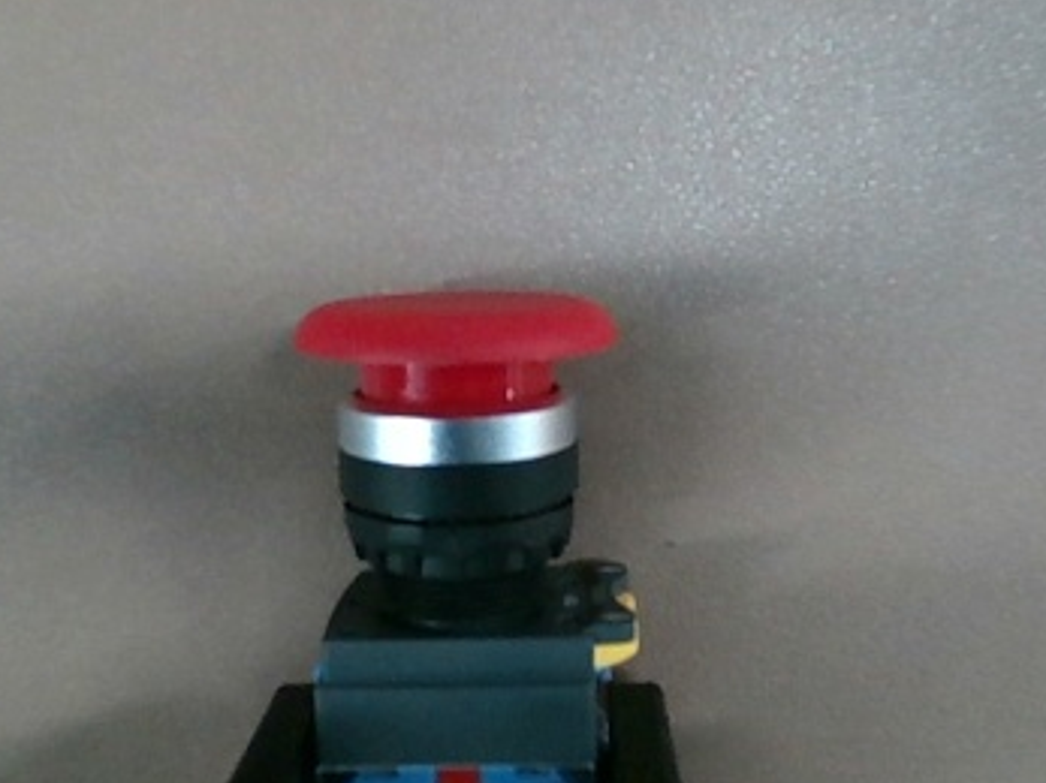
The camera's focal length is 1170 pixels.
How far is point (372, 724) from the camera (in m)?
0.135
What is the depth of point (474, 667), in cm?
13.5
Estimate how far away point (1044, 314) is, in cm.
16.4
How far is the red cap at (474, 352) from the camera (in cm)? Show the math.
Actual size: about 3.4 cm
Edge pixels: (311, 352), (595, 352)
Size in pixels = 595 - 311 = 284 px
Depth = focal length * actual size / size in pixels = 1170 * 3.4 / 284 = 14.0 cm
